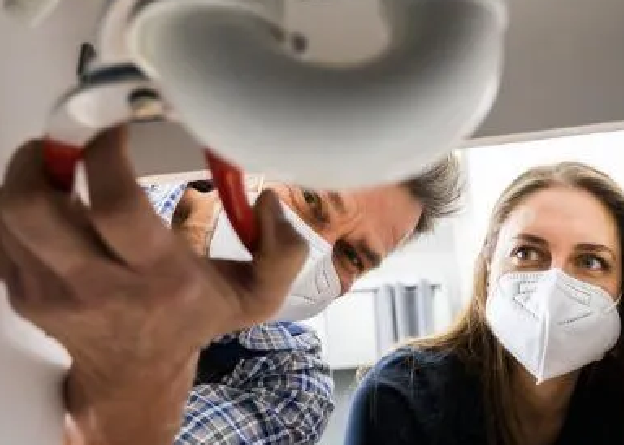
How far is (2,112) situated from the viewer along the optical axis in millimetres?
508

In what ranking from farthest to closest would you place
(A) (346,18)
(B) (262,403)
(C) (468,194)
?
(C) (468,194) → (B) (262,403) → (A) (346,18)

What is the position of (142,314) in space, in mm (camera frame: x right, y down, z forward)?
(-87, 47, 451)

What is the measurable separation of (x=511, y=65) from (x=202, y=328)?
419 mm

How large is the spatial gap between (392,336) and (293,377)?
164 cm

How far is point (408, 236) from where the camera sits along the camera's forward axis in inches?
47.0

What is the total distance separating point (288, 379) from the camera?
1.01m

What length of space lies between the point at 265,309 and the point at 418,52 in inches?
8.5

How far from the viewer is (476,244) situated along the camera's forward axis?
2.31m

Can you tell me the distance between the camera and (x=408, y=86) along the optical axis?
29 centimetres

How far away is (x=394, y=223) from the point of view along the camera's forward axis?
3.49 feet

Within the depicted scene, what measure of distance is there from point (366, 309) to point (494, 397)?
4.94 feet

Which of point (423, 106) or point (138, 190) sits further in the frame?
point (138, 190)

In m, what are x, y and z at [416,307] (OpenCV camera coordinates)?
(0.32, 0.26, 2.65)

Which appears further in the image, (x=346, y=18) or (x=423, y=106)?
(x=346, y=18)

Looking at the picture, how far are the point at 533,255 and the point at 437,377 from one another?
22 cm

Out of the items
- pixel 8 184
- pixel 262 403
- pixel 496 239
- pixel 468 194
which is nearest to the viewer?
pixel 8 184

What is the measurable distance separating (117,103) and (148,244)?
3.2 inches

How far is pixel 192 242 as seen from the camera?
2.77ft

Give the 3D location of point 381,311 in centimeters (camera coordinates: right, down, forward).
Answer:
(21, 27, 265)

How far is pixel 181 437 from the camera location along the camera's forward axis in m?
0.83

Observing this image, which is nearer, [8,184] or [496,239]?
[8,184]

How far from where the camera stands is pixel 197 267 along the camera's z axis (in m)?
0.45
